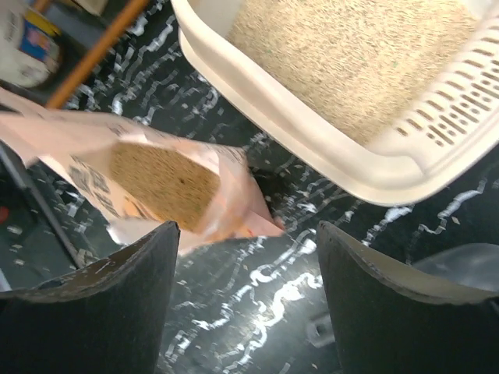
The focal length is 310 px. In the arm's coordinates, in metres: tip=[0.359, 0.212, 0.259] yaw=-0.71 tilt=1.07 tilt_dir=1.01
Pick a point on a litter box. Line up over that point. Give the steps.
Litter box: at (447, 128)
Where the gripper would land: (304, 238)
Offset right in the picture ≈ 0.139 m
Offset up in the picture ≈ 0.090 m
Picture right, in the arm's axes = (cos(yaw), sin(yaw)) = (cos(-0.71), sin(-0.71)) = (0.758, -0.652)
Picture up, in the arm's axes = (-sin(yaw), cos(yaw)) = (0.652, 0.758)
Move = offset right × picture right + offset up × picture up = 0.139 × (0.758, -0.652) + 0.090 × (0.652, 0.758) = (0.164, -0.022) m
Goal = tip + move = (0.359, 0.212) + (0.164, -0.022) = (0.523, 0.190) m
Distance to move = √(0.164² + (-0.022)²) = 0.165 m
Lined up before the move (within 0.02 m)? 0.165 ≥ 0.02, so no
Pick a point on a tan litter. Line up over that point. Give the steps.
Tan litter: at (355, 58)
Where the gripper would land: (304, 238)
Offset right in the picture ≈ 0.073 m
Offset up in the picture ≈ 0.211 m
Picture right, in the arm's axes = (cos(yaw), sin(yaw)) = (cos(-0.71), sin(-0.71)) = (0.758, -0.652)
Picture up, in the arm's axes = (-sin(yaw), cos(yaw)) = (0.652, 0.758)
Move = offset right × picture right + offset up × picture up = 0.073 × (0.758, -0.652) + 0.211 × (0.652, 0.758) = (0.193, 0.112) m
Goal = tip + move = (0.359, 0.212) + (0.193, 0.112) = (0.552, 0.324) m
Distance to move = √(0.193² + 0.112²) = 0.223 m
Lined up before the move (within 0.02 m)? 0.223 ≥ 0.02, so no
